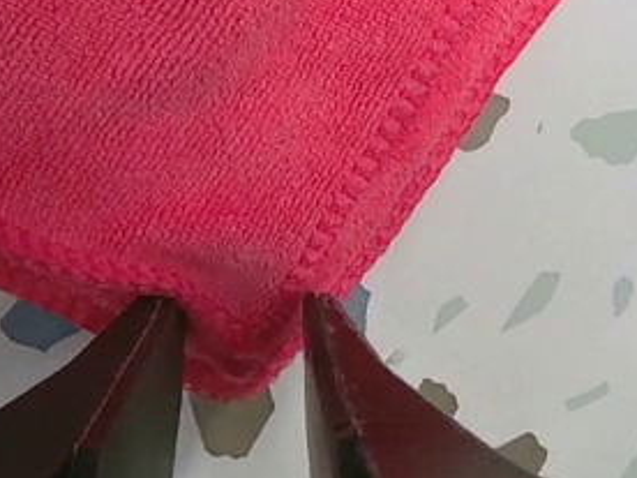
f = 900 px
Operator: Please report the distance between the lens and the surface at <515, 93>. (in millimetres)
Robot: 162 millimetres
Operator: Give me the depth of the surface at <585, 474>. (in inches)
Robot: 8.1 inches
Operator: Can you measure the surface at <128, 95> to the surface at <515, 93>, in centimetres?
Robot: 7.2 centimetres
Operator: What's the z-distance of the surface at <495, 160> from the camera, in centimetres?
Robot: 16.6 centimetres
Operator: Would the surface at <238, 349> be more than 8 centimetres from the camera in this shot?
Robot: Yes
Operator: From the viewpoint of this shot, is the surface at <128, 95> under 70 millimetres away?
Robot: No
